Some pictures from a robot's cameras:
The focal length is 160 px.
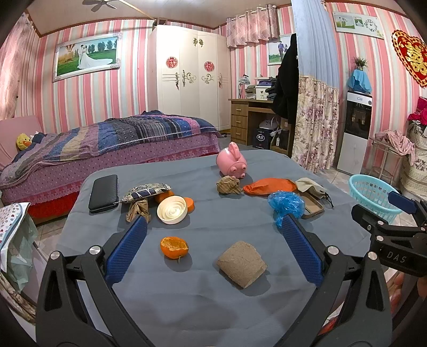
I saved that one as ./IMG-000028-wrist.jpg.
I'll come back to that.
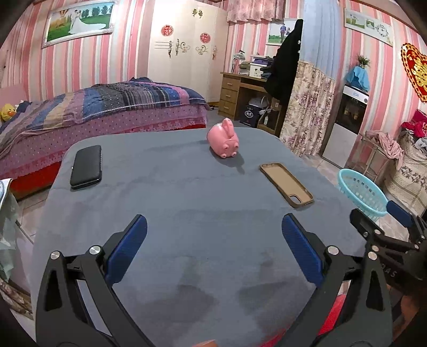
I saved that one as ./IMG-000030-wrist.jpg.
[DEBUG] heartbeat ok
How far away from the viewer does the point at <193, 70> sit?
~99.9 inches
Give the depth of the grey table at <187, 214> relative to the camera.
~10.5 inches
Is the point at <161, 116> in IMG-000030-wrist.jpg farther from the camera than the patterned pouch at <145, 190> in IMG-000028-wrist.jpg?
Yes
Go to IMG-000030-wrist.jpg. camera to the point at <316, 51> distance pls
~34.3 inches
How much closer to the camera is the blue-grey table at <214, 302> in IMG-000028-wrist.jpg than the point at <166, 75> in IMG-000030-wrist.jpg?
83.9 inches
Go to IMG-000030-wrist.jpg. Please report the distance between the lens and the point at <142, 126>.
~43.7 inches
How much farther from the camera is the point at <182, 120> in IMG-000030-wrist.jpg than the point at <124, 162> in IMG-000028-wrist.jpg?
9.6 inches
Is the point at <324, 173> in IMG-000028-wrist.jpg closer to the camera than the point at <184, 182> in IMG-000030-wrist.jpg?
No
